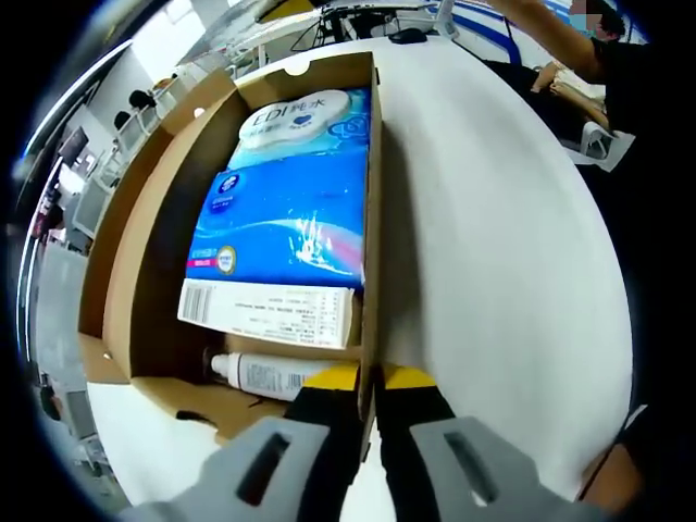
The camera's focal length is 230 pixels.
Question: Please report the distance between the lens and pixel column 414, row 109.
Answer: 23.7 centimetres.

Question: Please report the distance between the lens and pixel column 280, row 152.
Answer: 16.0 centimetres.

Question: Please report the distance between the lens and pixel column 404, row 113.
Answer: 23.6 centimetres.

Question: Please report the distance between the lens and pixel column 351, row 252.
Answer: 11.7 centimetres.

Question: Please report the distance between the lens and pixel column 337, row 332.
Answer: 9.6 centimetres.

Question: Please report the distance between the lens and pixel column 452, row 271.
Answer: 16.6 centimetres.

